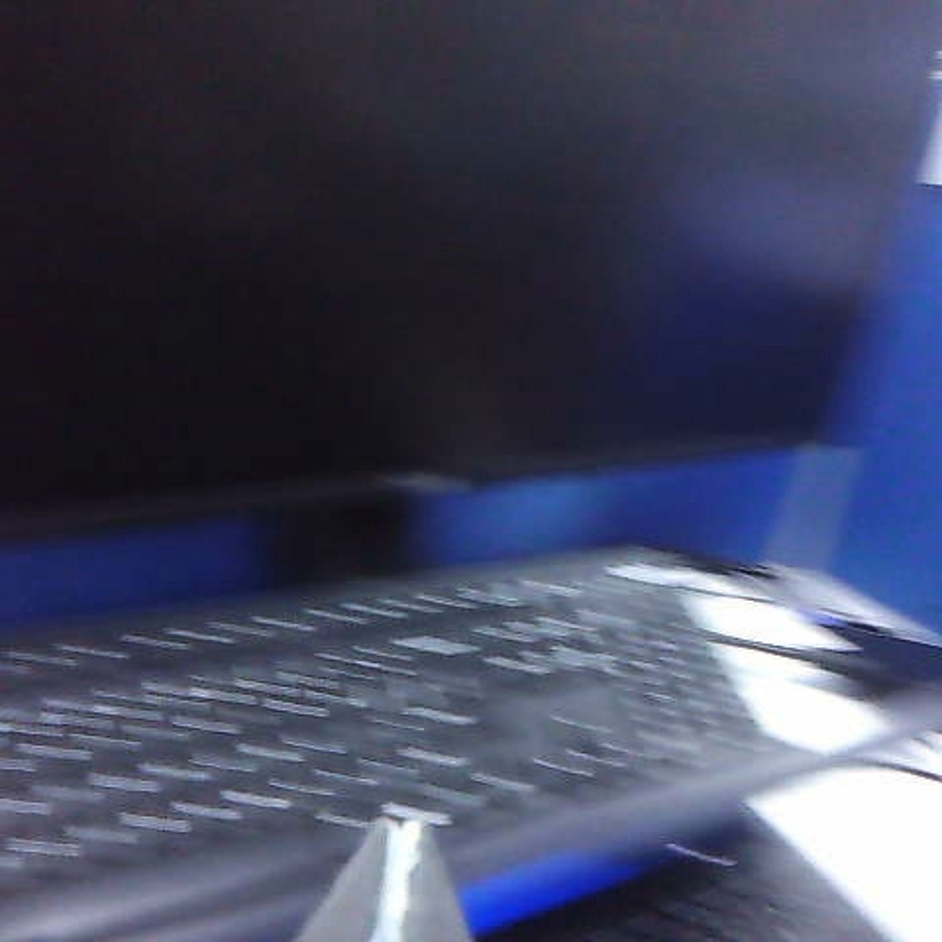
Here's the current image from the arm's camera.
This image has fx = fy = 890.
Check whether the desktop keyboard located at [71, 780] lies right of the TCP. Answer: Nope
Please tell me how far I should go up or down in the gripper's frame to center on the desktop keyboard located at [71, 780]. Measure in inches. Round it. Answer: Down 8 in.
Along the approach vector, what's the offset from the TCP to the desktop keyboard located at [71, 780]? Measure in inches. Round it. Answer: Approx. 7 in.
